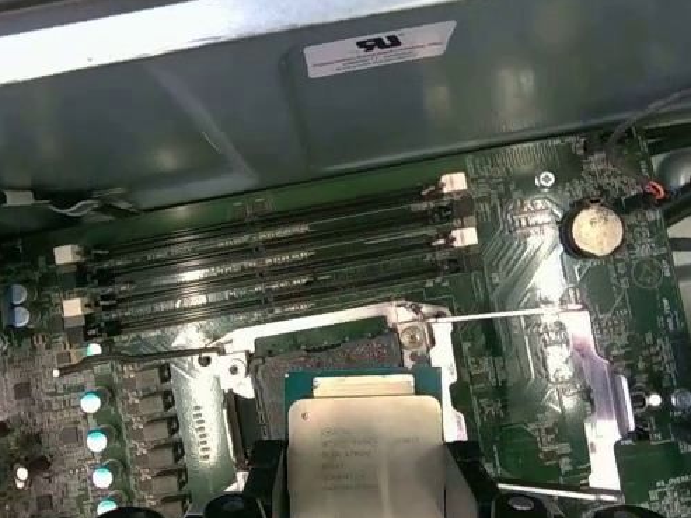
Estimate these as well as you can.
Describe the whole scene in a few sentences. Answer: A green circuit board sits inside a grey metal case, with a row of long dark memory slots and a round silver battery on it. At the bottom, dark gripper fingers hold a square metal-topped processor near an open socket with a metal frame. A white label is stuck to the case wall at the top.
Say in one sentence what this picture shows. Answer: A gripper is holding a processor over a computer motherboard with an open socket frame.
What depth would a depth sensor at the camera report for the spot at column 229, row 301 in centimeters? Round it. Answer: 22
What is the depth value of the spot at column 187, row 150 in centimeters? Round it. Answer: 16
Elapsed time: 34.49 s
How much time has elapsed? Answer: The elapsed time is 34.49 s.
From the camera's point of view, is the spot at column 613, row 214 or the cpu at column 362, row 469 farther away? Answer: spot at column 613, row 214
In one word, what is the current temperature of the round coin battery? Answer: Unknown
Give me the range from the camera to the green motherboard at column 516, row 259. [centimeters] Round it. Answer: 22
